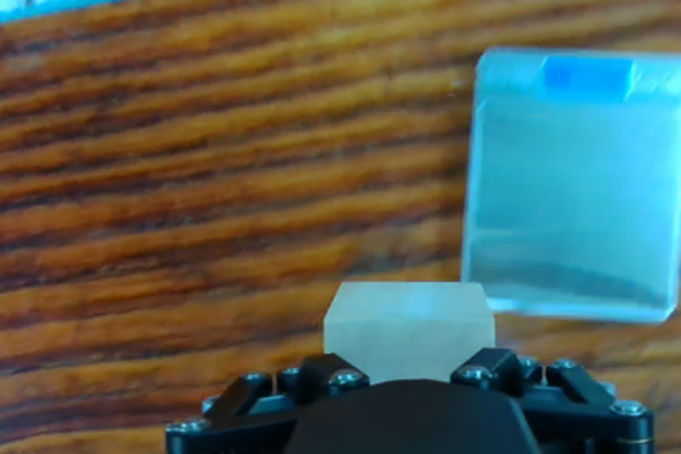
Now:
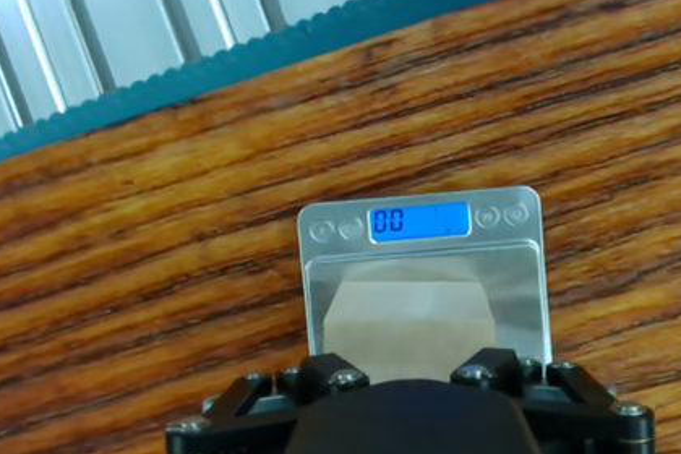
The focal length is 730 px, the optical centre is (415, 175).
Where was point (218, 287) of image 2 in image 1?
[396, 117]
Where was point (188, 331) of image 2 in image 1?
[366, 152]
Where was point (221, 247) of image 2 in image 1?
[405, 82]
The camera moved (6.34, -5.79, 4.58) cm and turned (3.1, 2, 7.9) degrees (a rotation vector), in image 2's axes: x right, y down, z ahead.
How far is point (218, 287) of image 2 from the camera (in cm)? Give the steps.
In image 1: (396, 117)
Lens distortion: small
Without the rotation = (396, 117) rotated by (-3.1, -2, -7.9) degrees = (366, 161)
Shift in x = 366 - 218 = 148 px
Pixels from centre = 366 - 415 = -49 px
Depth = (focal length * move right - pixels from centre * move ahead) / shift = (730 * 6.34 - (-49) * 4.58) / 148 = (4628.2 - (-224.42)) / 148 = 4852.62 / 148 = 32.8 cm
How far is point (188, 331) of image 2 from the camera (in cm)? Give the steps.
In image 1: (366, 152)
Lens distortion: small
Without the rotation = (366, 152) rotated by (-3.1, -2, -7.9) degrees = (340, 200)
Shift in x = 340 - 188 = 152 px
Pixels from centre = 340 - 415 = -75 px
Depth = (focal length * move right - pixels from centre * move ahead) / shift = (730 * 6.34 - (-75) * 4.58) / 152 = (4628.2 - (-343.5)) / 152 = 4971.7 / 152 = 32.7 cm
